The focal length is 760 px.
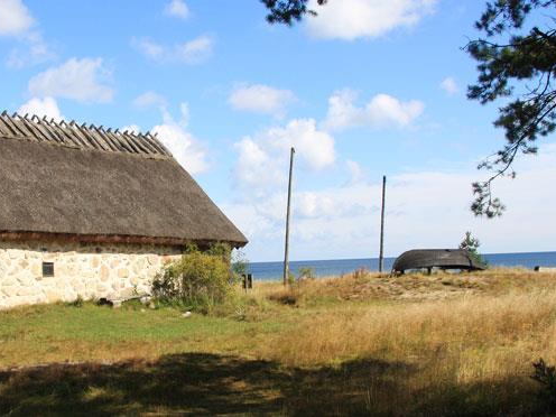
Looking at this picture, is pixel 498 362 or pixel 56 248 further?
pixel 56 248

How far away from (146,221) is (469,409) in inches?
647

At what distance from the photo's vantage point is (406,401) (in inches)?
337

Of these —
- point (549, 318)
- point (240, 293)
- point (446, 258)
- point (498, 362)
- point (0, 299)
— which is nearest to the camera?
point (498, 362)

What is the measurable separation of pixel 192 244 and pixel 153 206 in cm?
187

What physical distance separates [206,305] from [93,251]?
3650mm

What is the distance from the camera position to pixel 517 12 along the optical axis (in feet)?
34.0

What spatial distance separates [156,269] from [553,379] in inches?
672

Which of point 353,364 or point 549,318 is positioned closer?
point 353,364

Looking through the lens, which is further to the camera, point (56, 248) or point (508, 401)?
point (56, 248)

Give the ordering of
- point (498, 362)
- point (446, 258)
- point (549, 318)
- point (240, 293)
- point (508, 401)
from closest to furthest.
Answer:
point (508, 401)
point (498, 362)
point (549, 318)
point (240, 293)
point (446, 258)

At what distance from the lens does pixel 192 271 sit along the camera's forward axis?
22483mm

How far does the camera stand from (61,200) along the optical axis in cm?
2163

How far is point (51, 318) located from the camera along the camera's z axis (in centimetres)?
1818

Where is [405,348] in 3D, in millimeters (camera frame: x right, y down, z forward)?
(2046, 2267, 12652)

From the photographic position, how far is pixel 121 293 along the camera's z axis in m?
22.4

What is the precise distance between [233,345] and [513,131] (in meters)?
6.18

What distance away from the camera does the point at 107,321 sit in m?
18.2

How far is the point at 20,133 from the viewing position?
23.9m

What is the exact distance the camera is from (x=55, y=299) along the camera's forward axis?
20.4m

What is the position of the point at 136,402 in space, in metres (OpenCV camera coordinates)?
(-1.73, 2.37, 9.18)

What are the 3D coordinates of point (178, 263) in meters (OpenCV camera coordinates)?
(-3.05, 1.70, 23.22)

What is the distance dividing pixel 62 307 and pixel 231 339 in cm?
671
